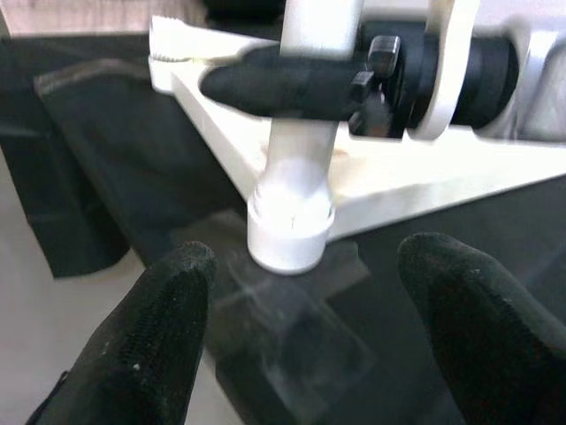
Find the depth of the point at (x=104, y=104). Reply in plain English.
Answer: The point at (x=104, y=104) has a depth from the camera of 38.1 cm.
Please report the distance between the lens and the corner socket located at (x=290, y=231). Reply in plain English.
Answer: The corner socket located at (x=290, y=231) lies at roughly 20.4 cm from the camera.
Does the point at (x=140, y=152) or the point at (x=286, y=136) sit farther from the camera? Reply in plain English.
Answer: Comparing the point at (x=286, y=136) and the point at (x=140, y=152), the more distant object is the point at (x=140, y=152).
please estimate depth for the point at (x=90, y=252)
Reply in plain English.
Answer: The point at (x=90, y=252) has a depth from the camera of 82.2 cm.
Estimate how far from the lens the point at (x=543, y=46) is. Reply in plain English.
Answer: The distance between the camera and the point at (x=543, y=46) comes out to 13.2 cm.
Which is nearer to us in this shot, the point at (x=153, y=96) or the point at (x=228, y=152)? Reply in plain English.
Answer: In this photo, of the point at (x=153, y=96) and the point at (x=228, y=152), the one closer to the camera is the point at (x=228, y=152).
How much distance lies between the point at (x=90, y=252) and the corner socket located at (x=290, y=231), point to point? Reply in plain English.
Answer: The point at (x=90, y=252) and the corner socket located at (x=290, y=231) are 77.0 cm apart.
